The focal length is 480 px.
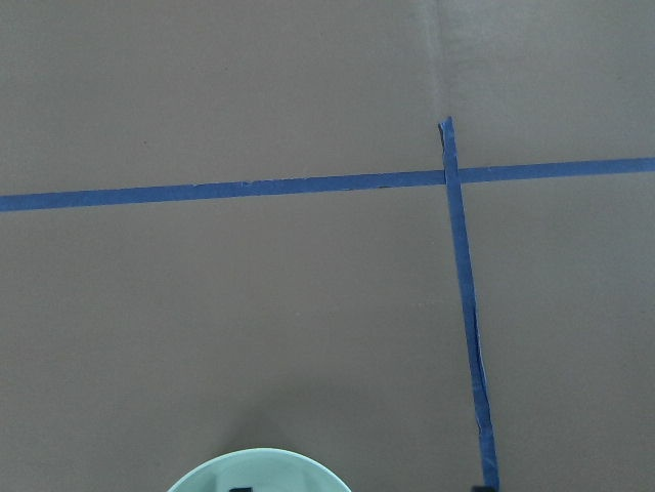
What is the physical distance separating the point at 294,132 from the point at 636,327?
0.843ft

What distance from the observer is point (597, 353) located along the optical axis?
1.003 feet

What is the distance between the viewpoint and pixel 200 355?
28.4cm

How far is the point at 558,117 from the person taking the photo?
32.7 centimetres

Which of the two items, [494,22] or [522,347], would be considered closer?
[522,347]

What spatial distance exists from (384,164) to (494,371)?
149mm

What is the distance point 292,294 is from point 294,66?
0.494 ft

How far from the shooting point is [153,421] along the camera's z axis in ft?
0.907

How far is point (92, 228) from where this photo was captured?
28.9 centimetres

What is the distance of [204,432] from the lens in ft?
0.913

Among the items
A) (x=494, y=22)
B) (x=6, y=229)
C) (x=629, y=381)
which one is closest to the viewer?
(x=6, y=229)

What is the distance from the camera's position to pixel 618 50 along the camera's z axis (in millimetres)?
339

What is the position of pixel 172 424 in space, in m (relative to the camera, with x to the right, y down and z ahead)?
(-0.091, 0.102, 0.277)

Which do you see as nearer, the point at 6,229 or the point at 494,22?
the point at 6,229

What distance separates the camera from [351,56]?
1.048 feet

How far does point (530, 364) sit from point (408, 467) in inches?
3.93

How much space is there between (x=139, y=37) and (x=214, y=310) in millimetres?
183

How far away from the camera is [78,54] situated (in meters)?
0.302

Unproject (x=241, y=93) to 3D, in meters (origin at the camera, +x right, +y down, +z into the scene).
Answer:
(-0.056, -0.100, 0.309)

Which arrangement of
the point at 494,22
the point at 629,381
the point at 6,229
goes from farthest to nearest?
the point at 494,22 → the point at 629,381 → the point at 6,229

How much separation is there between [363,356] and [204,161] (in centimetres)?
15.7

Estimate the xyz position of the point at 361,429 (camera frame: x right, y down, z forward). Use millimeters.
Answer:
(20, 109, 286)
